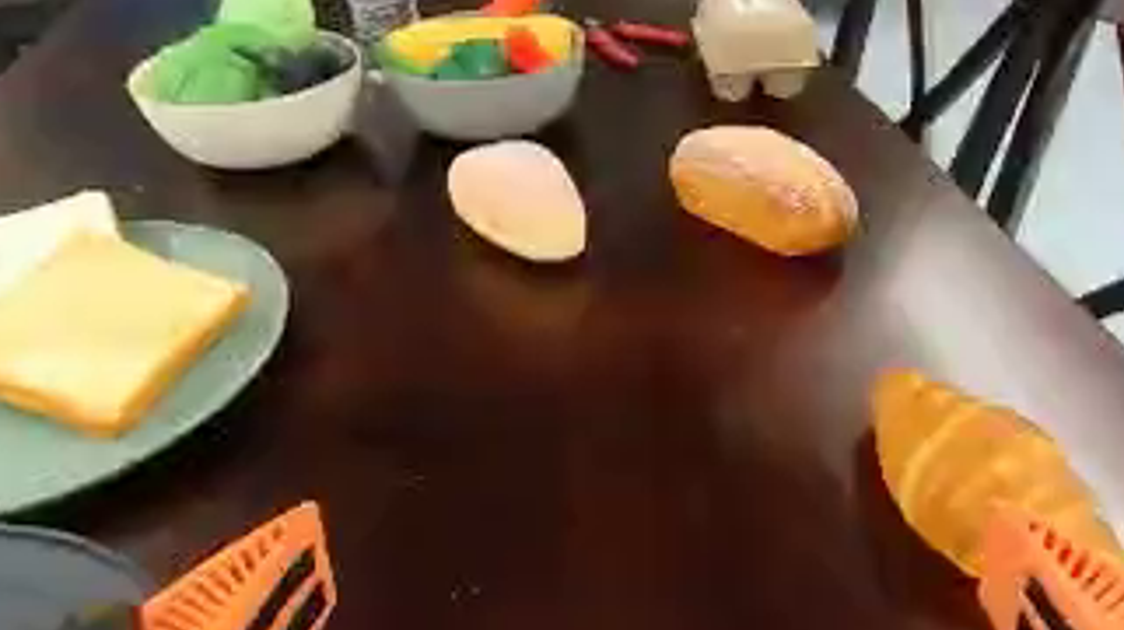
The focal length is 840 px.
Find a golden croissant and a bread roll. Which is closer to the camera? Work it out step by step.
Golden croissant: pixel (954, 449), depth ~ 34.9 cm
Bread roll: pixel (751, 183), depth ~ 51.9 cm
Comparison: 34.9 < 51.9
Answer: golden croissant
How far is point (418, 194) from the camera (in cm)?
59.4
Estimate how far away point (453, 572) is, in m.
0.346
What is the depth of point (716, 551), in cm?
35.6
